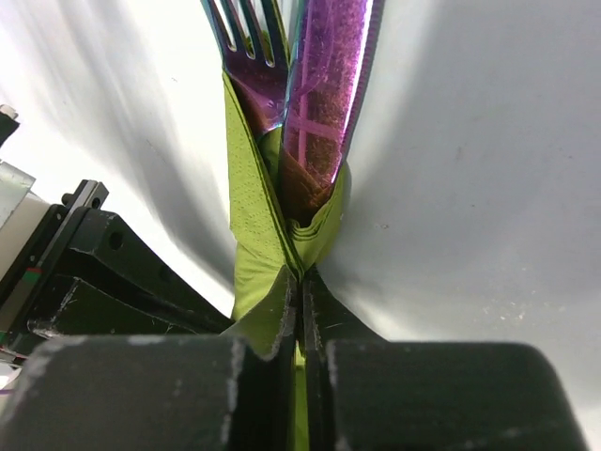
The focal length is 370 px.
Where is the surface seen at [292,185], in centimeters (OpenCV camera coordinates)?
(-0.4, -1.3, 11.6)

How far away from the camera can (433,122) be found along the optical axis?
0.272 feet

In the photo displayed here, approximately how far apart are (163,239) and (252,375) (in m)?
0.24

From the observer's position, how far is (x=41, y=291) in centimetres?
13.7

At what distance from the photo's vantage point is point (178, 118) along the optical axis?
0.490 ft

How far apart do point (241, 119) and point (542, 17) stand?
0.265 feet

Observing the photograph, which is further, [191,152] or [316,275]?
[191,152]

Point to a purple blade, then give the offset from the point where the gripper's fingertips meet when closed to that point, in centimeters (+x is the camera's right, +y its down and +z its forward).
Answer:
(329, 85), offset (0.7, -5.1, -6.1)

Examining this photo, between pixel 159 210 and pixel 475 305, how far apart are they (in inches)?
7.50

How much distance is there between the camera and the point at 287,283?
0.12 metres

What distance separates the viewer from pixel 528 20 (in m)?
0.06

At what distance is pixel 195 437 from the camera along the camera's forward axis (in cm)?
2.9

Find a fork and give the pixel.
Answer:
(252, 56)

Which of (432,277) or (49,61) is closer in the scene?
(432,277)

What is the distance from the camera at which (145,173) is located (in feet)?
0.68

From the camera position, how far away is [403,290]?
0.416 ft

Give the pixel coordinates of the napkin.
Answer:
(249, 235)

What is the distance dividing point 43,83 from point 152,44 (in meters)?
0.14

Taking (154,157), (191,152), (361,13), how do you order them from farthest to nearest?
(154,157) > (191,152) > (361,13)

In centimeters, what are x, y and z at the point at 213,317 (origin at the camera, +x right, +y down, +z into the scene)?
(-5.0, 4.8, 20.0)
